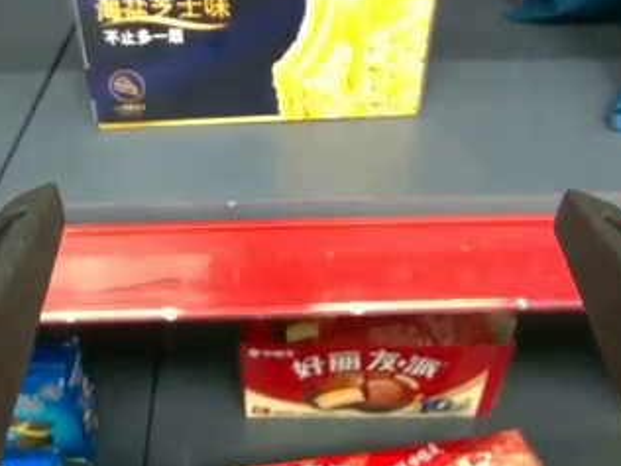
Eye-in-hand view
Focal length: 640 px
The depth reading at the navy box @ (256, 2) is 32.4 centimeters.
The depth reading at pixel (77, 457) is 67.1 centimeters.
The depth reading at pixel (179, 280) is 29.9 centimeters.
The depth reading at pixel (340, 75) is 35.5 centimeters.
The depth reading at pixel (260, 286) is 30.3 centimeters.
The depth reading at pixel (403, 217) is 30.1 centimeters.
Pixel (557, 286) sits 31.1 centimeters from the camera.
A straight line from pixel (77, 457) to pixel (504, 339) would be 46.7 centimeters long.
